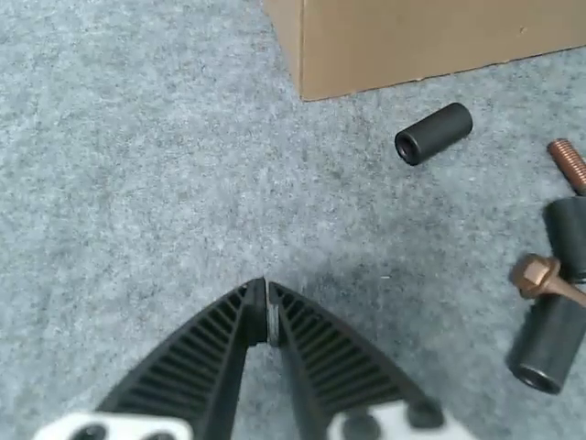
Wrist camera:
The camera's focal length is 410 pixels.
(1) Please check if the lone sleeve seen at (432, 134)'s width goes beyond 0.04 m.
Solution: no
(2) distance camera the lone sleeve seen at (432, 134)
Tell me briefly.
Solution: Somewhere near 0.196 m.
